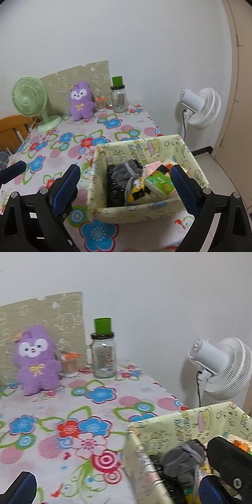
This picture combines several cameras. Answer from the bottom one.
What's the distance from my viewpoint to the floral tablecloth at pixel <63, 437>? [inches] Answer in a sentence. The distance between the lens and the floral tablecloth at pixel <63, 437> is 14.8in.
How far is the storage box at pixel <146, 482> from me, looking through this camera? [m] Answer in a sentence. From the lens, the storage box at pixel <146, 482> is about 0.184m away.
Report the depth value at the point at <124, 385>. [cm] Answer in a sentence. Seen from the camera, the point at <124, 385> lies at a depth of 58.5cm.
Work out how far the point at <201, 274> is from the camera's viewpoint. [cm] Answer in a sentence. The point at <201, 274> lies at roughly 78.0cm from the camera.
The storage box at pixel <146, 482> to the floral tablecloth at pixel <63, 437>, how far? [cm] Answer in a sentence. The distance of the storage box at pixel <146, 482> from the floral tablecloth at pixel <63, 437> is about 24.5cm.
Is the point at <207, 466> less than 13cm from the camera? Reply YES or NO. NO
